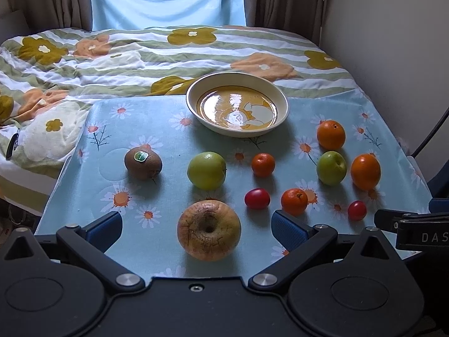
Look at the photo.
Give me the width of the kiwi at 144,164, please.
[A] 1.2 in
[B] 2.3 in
[B] 2.3 in
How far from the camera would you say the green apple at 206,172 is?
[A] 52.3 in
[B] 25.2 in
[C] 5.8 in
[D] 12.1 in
[D] 12.1 in
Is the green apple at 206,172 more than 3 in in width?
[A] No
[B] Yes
[A] No
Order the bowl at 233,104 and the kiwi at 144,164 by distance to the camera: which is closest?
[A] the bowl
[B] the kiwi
[B] the kiwi
